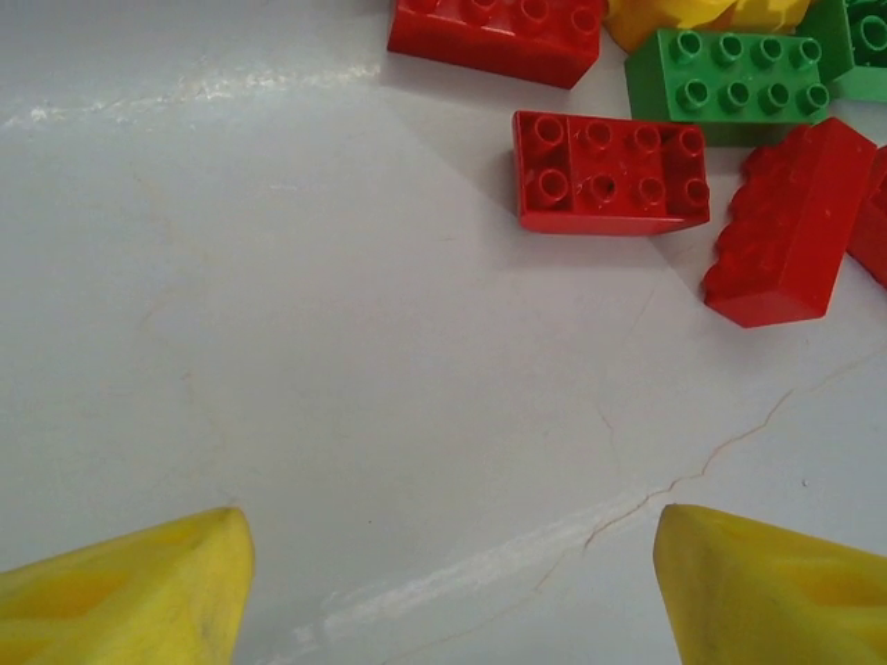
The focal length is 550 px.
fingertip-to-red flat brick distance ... 4.6 inches
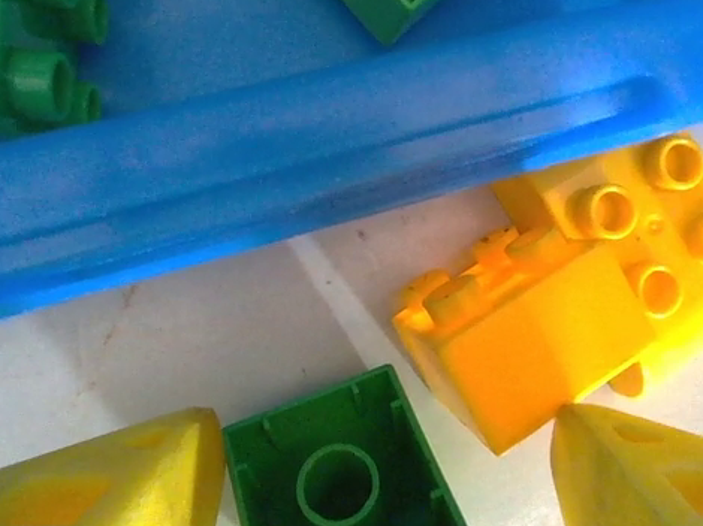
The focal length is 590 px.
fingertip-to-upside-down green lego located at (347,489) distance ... 0.5 inches
